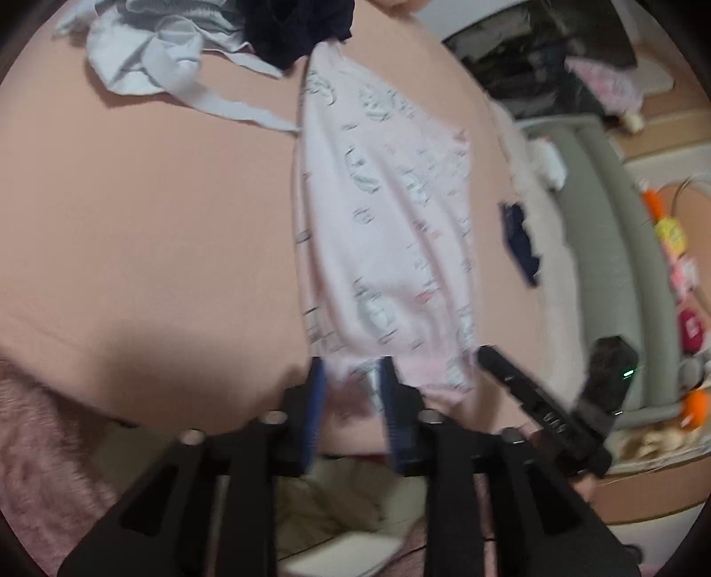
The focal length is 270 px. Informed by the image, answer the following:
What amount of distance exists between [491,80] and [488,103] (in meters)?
1.00

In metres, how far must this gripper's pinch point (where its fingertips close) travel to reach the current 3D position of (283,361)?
0.04

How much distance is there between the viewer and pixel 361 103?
8.89 inches

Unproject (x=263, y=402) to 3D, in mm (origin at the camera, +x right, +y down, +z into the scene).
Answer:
(-47, 55, 130)

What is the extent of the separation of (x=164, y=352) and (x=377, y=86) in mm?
337

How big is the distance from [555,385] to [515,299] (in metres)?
0.34

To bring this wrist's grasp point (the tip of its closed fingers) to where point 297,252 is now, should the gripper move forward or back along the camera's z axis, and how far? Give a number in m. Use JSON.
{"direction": "forward", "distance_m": 0.030}

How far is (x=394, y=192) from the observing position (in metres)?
0.22

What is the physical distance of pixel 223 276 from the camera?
12.9 centimetres

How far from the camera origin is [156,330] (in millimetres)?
102

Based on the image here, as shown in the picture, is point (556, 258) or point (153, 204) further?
point (556, 258)

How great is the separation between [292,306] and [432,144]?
0.29 m

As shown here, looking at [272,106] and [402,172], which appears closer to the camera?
[272,106]

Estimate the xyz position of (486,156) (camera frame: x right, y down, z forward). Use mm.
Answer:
(304, -322, 517)

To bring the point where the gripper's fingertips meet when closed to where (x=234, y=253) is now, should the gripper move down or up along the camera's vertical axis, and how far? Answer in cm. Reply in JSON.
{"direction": "up", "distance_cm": 5.8}

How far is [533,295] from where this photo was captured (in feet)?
1.81

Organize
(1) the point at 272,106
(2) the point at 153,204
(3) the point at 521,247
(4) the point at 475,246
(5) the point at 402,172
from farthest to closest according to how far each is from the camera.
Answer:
(3) the point at 521,247, (4) the point at 475,246, (5) the point at 402,172, (1) the point at 272,106, (2) the point at 153,204

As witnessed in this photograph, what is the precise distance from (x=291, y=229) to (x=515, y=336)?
410 mm

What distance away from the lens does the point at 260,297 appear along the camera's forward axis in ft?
0.46

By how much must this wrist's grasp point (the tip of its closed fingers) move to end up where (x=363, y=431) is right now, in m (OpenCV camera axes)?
(0.006, 0.055, 0.038)

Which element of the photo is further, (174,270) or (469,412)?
(469,412)

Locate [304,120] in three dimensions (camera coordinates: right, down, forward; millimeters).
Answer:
(-38, -134, 175)

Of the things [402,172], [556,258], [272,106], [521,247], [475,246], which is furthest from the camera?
[556,258]

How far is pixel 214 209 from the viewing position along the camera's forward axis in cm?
12.9

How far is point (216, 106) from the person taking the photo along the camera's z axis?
0.13 meters

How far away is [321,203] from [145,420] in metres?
0.16

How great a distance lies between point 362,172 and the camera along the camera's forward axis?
19.9 centimetres
